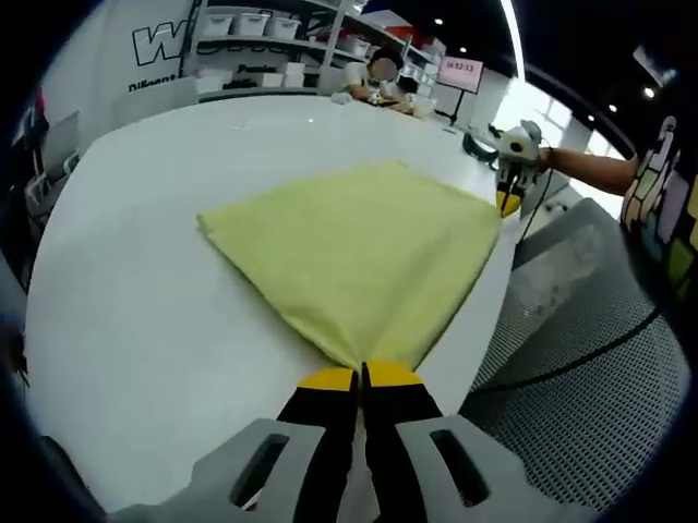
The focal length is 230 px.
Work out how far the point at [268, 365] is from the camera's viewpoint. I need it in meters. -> 0.121
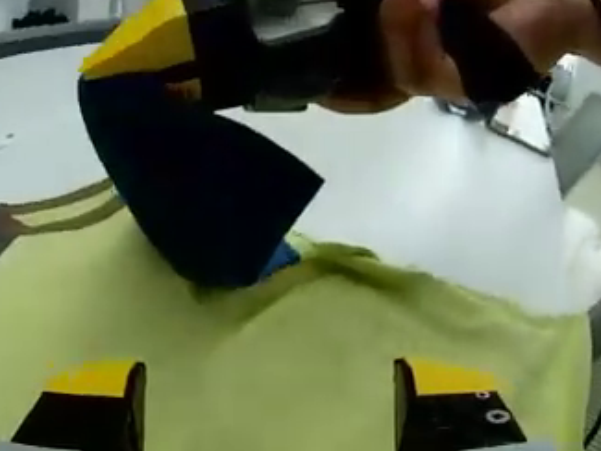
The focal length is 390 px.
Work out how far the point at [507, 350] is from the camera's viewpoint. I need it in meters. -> 0.226
